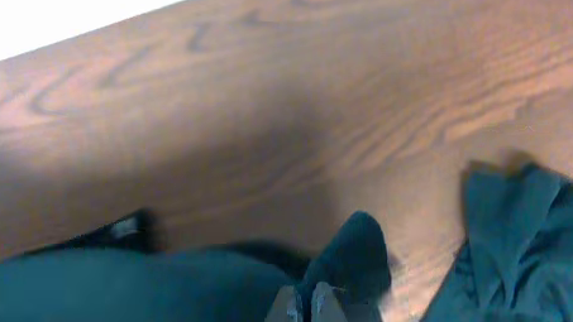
### Is point (163, 11) out past 500 mm from the camera? Write 1 for yes and 0 for no.
1

### Where along the depth axis is point (233, 210), counting from the camera, in millimeters?
518

### How far into the scene is point (461, 280), counting from the camera, in millimeters?
453

### Point (461, 280) is how far from point (95, 195), in millimeters?
466

